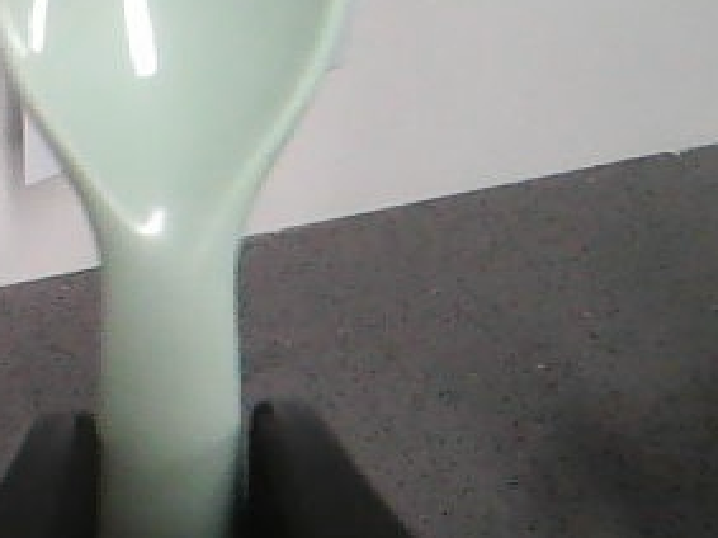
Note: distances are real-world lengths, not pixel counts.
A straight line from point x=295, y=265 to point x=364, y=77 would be 11.2 cm long.
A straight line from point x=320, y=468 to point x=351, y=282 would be 60.2 cm long.
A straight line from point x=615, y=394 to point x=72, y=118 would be 57.9 cm long.
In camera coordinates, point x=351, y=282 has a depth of 70.6 cm.
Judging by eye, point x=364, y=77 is 68.8 cm from the camera.
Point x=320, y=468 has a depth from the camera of 10.4 cm.
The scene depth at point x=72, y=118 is 11.4 cm.
